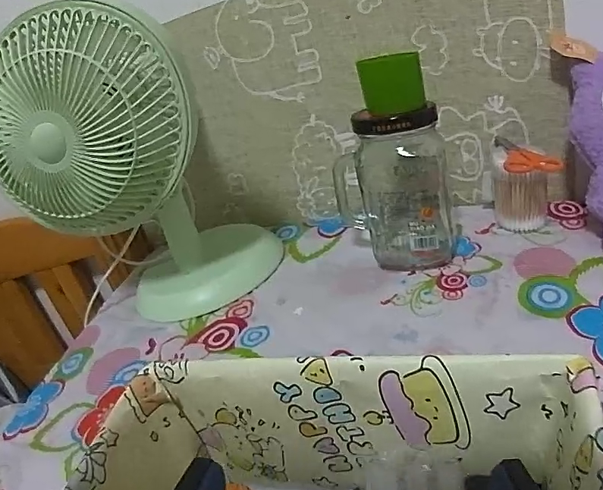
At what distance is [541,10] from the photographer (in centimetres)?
39.4

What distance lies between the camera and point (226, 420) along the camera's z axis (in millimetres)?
201

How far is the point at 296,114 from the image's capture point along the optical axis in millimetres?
520

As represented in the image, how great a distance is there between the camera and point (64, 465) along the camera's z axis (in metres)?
0.300

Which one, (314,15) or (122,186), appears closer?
(122,186)

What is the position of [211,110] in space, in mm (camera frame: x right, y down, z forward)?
(-108, -164, 541)

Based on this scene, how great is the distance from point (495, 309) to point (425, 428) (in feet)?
0.629

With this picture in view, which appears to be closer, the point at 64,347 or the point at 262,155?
the point at 262,155

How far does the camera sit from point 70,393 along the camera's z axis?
389 millimetres

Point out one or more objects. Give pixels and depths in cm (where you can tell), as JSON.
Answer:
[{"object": "yellow cartoon-print box", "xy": [359, 367], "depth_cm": 17.1}, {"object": "green desk fan", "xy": [86, 123], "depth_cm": 32.0}, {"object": "cotton-swab pot", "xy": [522, 199], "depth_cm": 41.2}, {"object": "glass jar mug", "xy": [405, 199]}]

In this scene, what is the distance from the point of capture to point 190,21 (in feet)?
1.615

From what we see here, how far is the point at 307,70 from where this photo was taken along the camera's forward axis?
0.494 m

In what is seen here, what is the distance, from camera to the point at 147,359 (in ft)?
1.307

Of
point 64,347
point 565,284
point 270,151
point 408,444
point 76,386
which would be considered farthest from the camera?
point 64,347

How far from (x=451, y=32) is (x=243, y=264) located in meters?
0.321

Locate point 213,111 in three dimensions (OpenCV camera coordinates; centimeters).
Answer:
(-10.6, -16.3, 54.2)

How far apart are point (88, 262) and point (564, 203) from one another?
66.7 centimetres

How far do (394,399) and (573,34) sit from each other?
1.437 ft
